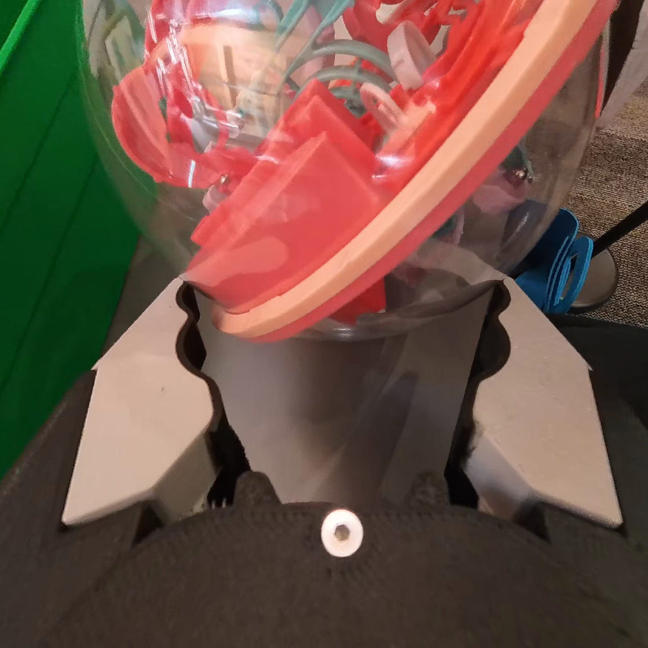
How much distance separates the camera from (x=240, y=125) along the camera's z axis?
2.52 inches

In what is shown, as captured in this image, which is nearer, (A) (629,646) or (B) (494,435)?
(A) (629,646)

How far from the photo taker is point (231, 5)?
5.8 centimetres

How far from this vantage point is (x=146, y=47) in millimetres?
70

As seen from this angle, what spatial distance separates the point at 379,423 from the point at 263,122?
5.72 inches

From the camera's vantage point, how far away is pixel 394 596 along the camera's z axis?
0.149 feet

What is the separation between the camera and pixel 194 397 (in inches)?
3.09

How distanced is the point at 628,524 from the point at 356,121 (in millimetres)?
81

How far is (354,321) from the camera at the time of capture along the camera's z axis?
0.091m

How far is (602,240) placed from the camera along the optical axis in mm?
692

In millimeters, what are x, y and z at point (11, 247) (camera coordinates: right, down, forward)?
(-120, -31, 137)

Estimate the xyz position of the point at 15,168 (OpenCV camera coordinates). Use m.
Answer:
(-0.118, -0.061, 0.133)

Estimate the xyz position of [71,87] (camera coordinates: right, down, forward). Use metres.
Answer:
(-0.112, -0.107, 0.151)

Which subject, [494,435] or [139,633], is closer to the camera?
[139,633]

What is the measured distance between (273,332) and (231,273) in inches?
0.68

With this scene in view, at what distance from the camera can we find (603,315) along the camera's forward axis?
82.0 cm

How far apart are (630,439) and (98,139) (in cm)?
14.5

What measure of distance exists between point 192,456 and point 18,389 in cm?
13.2

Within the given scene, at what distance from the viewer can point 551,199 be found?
7.9 cm

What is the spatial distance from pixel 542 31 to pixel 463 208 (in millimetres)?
30
